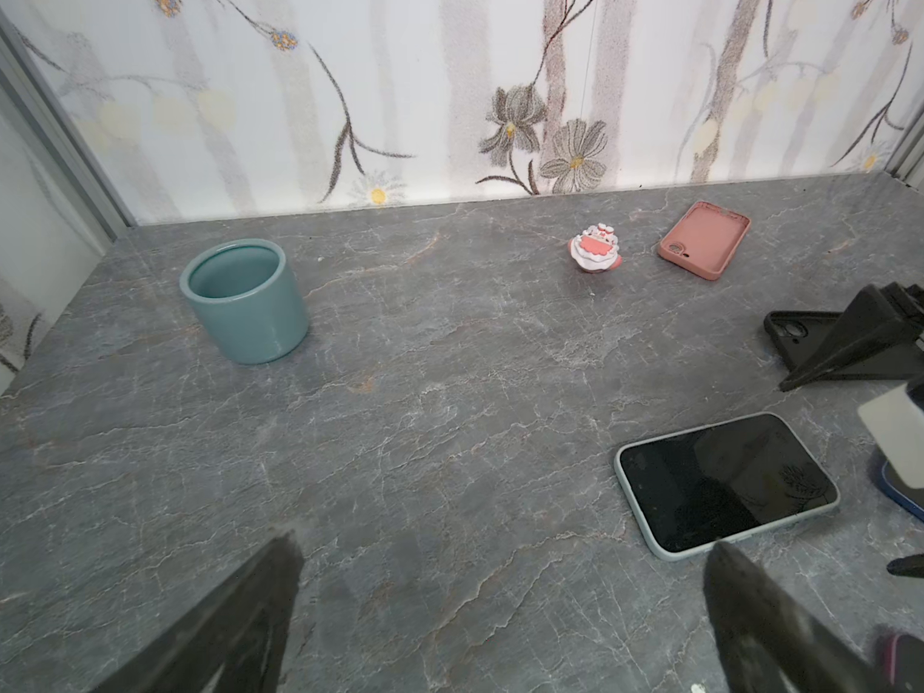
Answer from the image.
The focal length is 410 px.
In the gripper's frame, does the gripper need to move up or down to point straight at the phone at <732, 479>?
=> down
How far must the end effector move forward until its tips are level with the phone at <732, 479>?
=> 154 mm
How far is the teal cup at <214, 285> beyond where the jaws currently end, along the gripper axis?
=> 260 mm
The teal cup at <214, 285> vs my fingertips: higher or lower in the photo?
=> higher
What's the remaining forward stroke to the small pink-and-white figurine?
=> 351 mm
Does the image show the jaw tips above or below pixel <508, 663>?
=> above
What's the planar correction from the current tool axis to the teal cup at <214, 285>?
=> 236 mm left / 37 mm down
